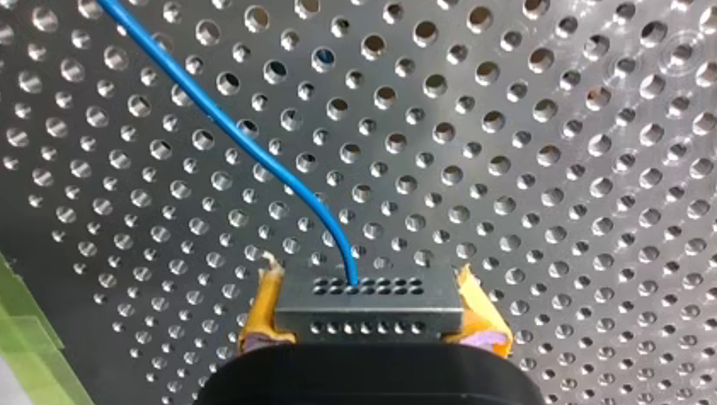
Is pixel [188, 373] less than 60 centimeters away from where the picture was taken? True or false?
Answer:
true
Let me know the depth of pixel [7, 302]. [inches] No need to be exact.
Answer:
11 inches
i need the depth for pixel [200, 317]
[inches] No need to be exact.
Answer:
11 inches
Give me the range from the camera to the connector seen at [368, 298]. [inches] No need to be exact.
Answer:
4 inches
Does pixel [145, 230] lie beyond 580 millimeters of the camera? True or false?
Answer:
false
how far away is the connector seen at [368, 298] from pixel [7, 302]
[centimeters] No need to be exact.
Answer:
25 centimeters
